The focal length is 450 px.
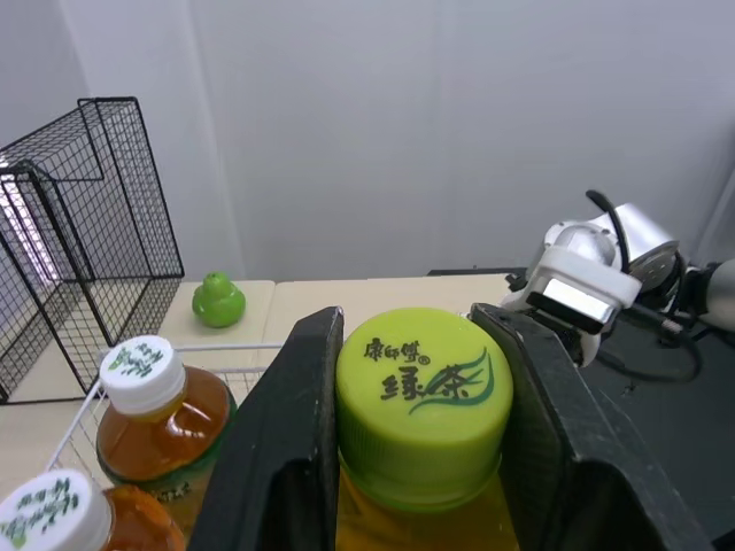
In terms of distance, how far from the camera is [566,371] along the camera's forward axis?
68 mm

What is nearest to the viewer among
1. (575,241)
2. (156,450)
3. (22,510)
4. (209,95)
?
(22,510)

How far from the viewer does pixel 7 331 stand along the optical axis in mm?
626

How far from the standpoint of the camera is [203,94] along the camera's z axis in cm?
101.9

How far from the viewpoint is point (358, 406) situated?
70 mm

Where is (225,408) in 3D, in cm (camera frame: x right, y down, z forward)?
(-6.8, 6.3, 21.2)

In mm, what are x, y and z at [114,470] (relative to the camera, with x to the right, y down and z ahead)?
(-109, 83, 189)

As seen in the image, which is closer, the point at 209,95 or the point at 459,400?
the point at 459,400

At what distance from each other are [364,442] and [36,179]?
16.41 inches

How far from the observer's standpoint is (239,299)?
0.600m

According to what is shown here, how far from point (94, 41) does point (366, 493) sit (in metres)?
0.942

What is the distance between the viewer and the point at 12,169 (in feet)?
1.209

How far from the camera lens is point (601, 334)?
0.829ft

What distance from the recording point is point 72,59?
2.401 feet

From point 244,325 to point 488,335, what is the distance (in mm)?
575

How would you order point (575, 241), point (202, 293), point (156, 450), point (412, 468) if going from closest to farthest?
point (412, 468)
point (156, 450)
point (575, 241)
point (202, 293)

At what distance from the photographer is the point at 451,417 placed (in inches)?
2.68

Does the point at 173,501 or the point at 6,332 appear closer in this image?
the point at 173,501

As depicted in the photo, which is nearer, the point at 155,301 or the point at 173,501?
the point at 173,501

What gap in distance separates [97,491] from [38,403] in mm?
488

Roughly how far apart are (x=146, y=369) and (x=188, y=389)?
1.36 inches

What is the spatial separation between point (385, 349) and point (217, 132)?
111.8 cm

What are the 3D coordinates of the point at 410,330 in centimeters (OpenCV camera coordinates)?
(0.7, 1.0, 8.2)
